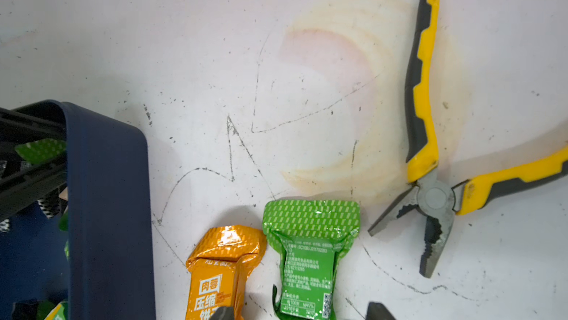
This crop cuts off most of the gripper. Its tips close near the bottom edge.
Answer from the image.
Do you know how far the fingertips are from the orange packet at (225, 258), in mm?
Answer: My estimate: 95 mm.
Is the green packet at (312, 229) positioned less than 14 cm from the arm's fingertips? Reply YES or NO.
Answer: YES
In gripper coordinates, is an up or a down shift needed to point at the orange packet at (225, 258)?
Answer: Move down.
